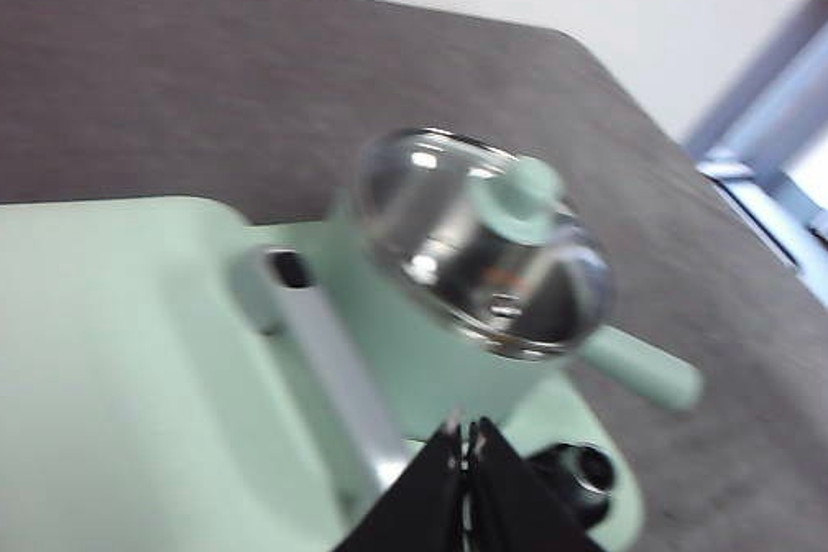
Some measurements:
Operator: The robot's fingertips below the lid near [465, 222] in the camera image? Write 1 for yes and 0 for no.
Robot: 1
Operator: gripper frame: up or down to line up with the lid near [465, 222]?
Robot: down
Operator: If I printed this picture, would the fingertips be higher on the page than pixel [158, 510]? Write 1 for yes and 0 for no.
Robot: 1
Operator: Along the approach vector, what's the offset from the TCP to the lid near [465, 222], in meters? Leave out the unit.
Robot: 0.257
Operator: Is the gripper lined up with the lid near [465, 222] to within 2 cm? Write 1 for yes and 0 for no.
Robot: 0
